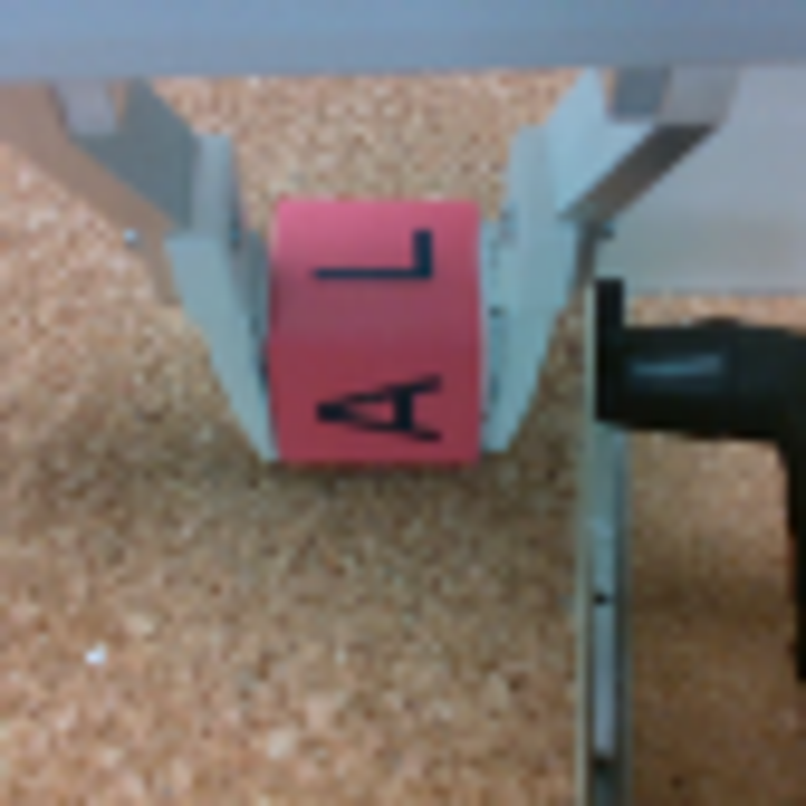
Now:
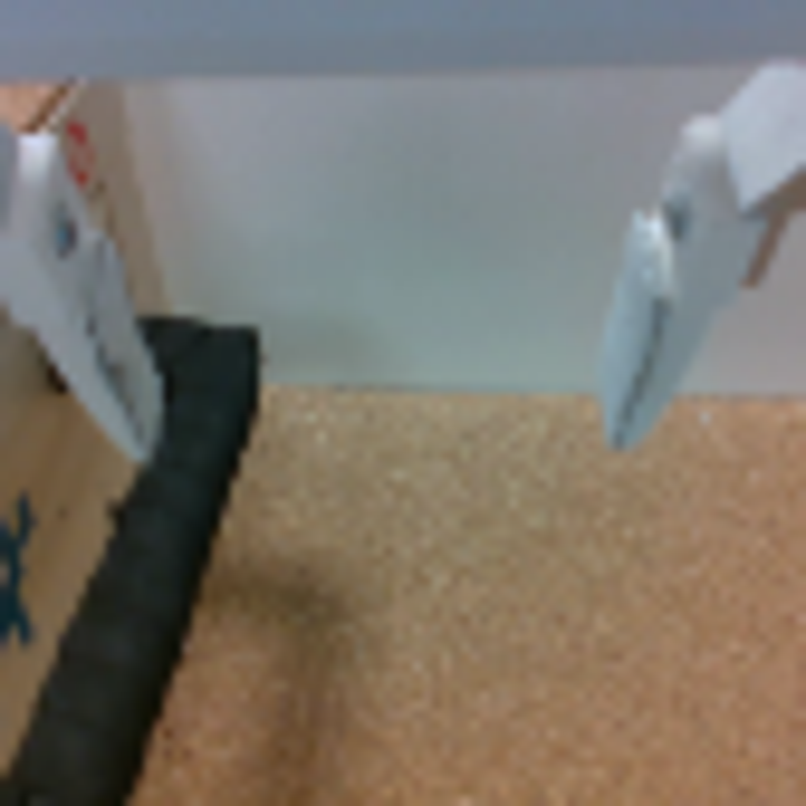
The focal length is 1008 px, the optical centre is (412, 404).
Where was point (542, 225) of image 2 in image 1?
out of view
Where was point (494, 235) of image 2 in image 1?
out of view
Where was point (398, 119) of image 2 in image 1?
out of view
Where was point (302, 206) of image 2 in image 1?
[753, 83]
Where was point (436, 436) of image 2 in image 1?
out of view
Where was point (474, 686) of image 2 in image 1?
out of view
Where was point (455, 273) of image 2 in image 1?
out of view
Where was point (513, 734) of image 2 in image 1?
out of view
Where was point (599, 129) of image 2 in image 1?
out of view
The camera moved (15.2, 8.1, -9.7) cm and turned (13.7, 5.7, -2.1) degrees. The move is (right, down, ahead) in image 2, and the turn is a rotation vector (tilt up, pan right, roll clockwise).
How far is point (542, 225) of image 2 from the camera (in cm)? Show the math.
In image 1: out of view, so can't triangulate
Depth by eye: about 52.0 cm
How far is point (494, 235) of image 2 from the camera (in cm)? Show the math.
In image 1: out of view, so can't triangulate
Depth by eye: about 52.5 cm
